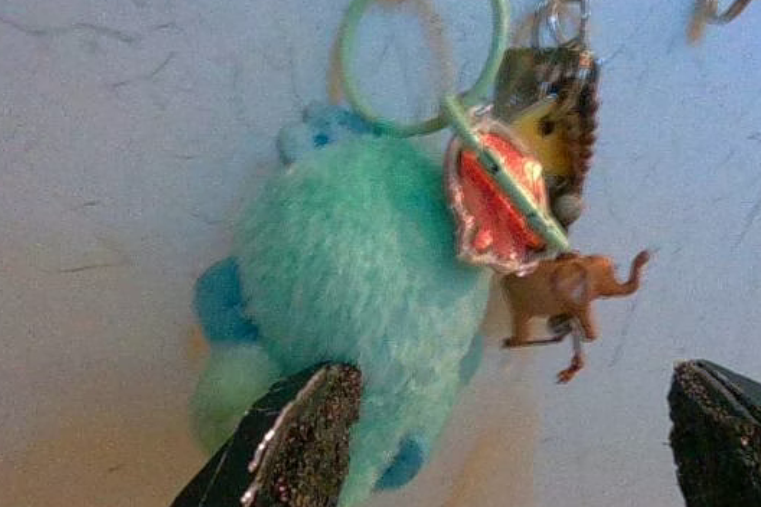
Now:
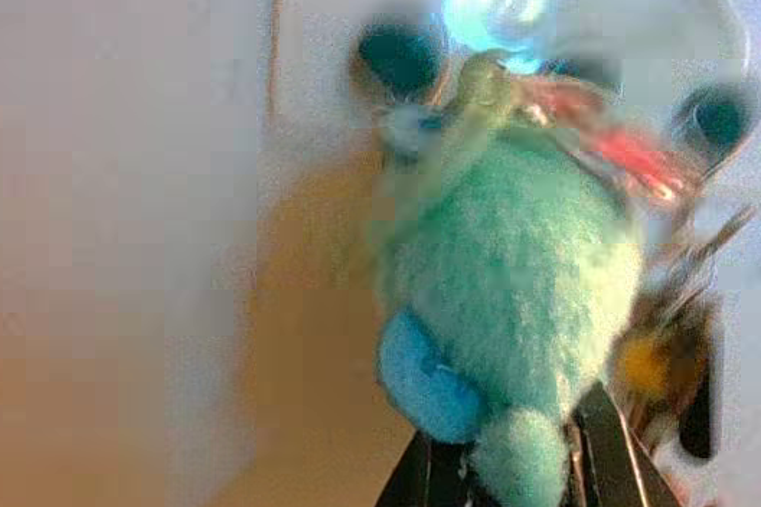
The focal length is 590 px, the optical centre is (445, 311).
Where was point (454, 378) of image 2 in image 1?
moved
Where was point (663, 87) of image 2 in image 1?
out of view
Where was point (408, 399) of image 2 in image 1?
moved
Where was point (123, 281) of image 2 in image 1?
out of view
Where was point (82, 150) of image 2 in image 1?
out of view
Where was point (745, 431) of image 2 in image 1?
[656, 223]
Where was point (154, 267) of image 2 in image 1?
out of view
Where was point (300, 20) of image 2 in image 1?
out of view
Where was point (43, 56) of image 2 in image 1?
out of view
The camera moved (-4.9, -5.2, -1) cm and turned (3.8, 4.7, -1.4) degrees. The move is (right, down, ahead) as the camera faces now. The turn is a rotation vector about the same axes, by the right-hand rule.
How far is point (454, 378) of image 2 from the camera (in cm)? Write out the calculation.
Same point in image 1: it moved, so can't triangulate
Depth by eye ≈ 7.8 cm
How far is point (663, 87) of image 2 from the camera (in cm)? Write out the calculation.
Same point in image 1: out of view, so can't triangulate
Depth by eye ≈ 13.6 cm
